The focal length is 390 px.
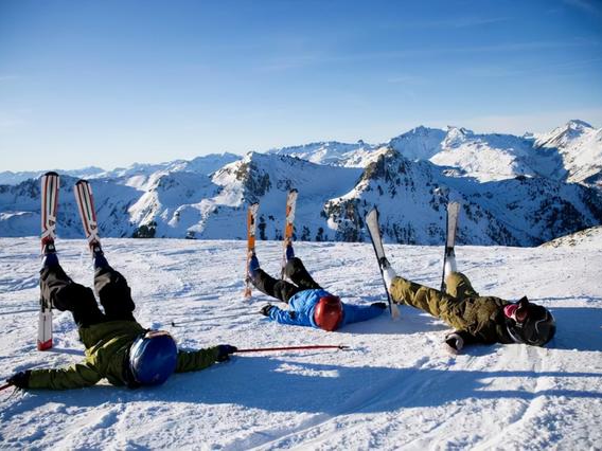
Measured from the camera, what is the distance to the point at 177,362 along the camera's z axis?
458 cm

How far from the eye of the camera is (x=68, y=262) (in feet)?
42.0

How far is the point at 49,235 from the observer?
5848 mm

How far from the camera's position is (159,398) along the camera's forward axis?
13.3ft

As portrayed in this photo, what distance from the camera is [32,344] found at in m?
5.60

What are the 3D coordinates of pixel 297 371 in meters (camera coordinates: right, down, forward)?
(-0.05, 1.74, 4.68)

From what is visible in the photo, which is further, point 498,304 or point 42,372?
point 498,304

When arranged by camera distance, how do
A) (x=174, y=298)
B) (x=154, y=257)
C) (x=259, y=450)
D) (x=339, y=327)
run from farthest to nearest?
(x=154, y=257) → (x=174, y=298) → (x=339, y=327) → (x=259, y=450)

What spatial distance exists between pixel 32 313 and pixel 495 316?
310 inches

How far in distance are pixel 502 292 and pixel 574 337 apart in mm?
2866

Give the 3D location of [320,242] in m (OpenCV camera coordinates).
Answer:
(0.83, 0.77, 16.98)

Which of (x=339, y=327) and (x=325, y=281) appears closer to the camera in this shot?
(x=339, y=327)

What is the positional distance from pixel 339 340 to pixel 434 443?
2518mm

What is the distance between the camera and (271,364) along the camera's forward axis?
4.89m

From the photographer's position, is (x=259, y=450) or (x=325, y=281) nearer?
(x=259, y=450)

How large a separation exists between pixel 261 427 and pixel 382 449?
3.48 feet

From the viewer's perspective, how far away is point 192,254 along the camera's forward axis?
45.4 feet

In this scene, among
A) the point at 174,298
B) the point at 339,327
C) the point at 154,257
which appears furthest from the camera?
the point at 154,257

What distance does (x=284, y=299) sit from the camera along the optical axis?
706cm

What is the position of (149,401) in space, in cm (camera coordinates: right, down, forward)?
(-155, 182, 397)

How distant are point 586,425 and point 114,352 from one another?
14.9ft

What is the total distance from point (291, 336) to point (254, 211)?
406cm

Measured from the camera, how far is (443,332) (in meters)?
5.70
